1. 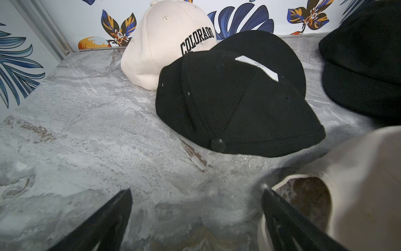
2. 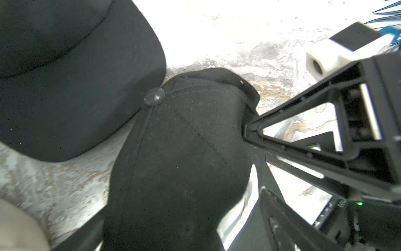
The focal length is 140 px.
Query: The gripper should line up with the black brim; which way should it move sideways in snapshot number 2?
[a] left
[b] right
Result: a
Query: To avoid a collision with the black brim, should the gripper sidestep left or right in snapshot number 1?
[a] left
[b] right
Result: a
